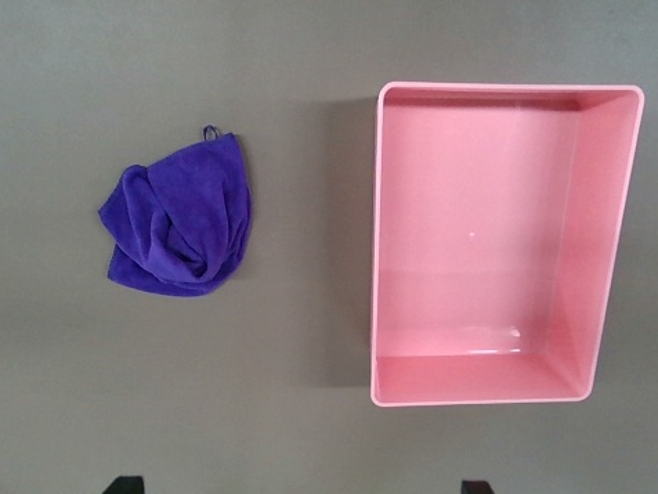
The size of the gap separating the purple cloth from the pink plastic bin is 13 cm.
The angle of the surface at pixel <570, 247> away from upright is 7°.
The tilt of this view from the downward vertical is 15°.
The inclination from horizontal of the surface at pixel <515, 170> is 1°.
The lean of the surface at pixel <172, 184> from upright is 72°.
